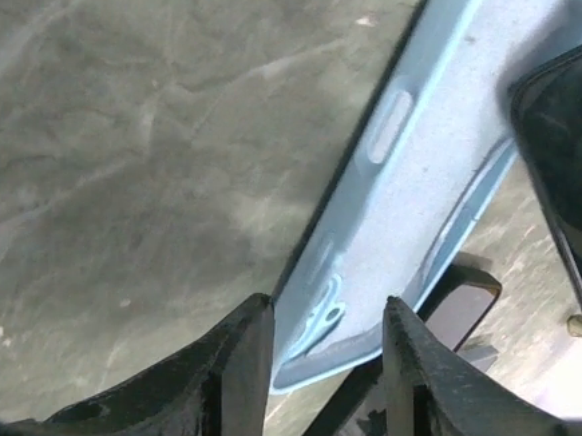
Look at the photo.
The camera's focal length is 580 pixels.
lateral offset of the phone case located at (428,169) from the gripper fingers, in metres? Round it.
right by 0.03
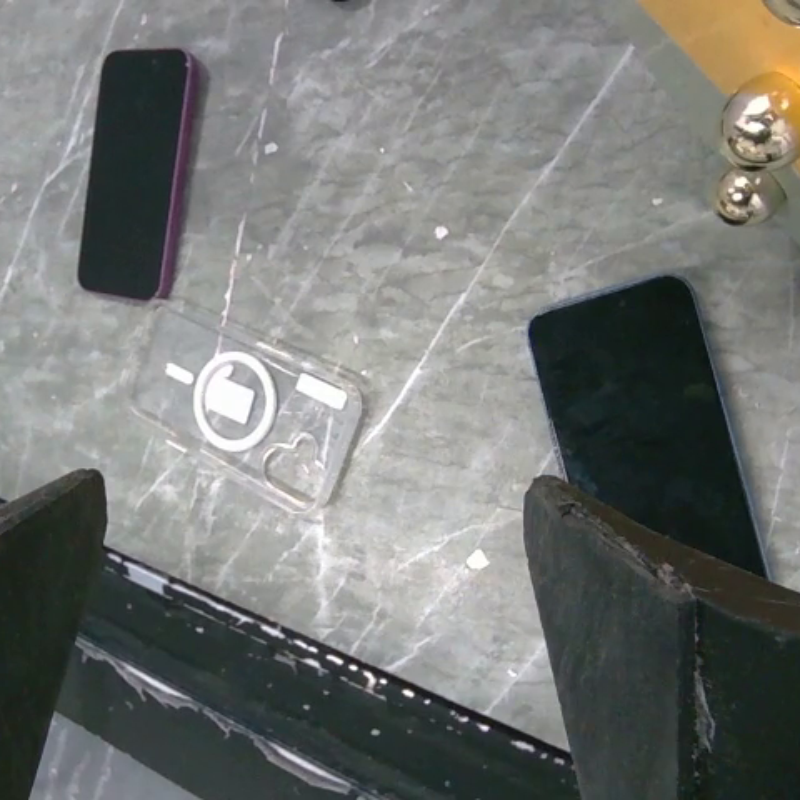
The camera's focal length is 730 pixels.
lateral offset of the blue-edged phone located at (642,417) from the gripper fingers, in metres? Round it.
right by 0.13
